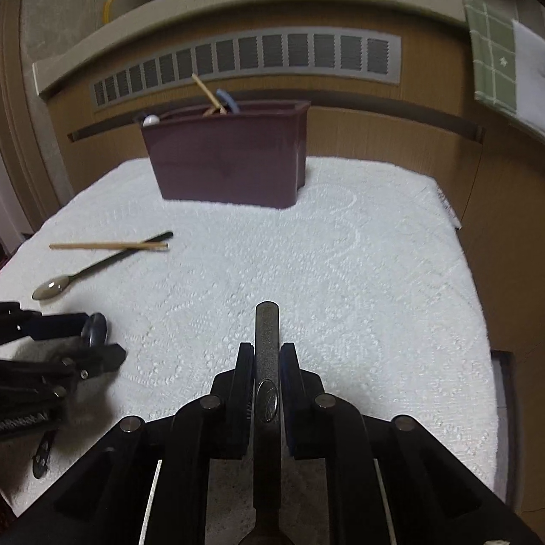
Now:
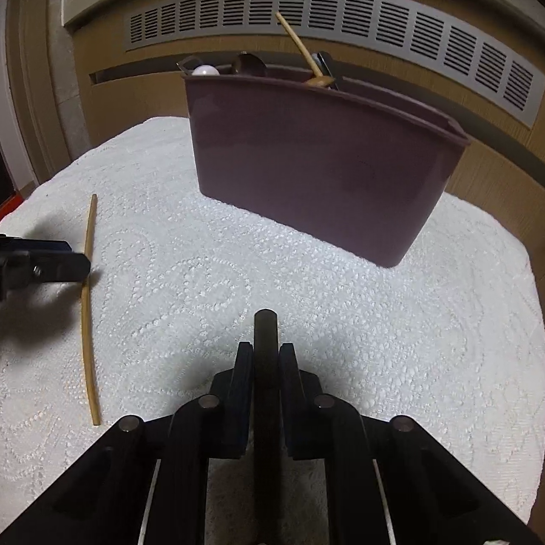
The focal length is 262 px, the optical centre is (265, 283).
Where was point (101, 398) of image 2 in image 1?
[107, 303]
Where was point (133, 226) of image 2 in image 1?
[123, 224]
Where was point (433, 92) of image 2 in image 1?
[313, 89]
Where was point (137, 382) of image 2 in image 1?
[130, 288]
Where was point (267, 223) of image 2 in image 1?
[205, 204]
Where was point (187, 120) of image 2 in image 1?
[148, 158]
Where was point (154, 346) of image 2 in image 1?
[139, 270]
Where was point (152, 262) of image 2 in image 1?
[137, 236]
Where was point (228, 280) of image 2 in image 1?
[182, 234]
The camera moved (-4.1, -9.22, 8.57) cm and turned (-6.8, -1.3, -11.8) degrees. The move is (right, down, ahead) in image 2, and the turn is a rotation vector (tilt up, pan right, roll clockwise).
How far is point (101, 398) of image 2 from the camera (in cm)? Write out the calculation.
In image 1: (107, 303)
Lens distortion: too large to triangulate
Depth by eye ≈ 10.7 cm
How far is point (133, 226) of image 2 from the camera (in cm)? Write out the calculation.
In image 1: (123, 224)
Lens distortion: too large to triangulate
Depth by eye ≈ 18.2 cm
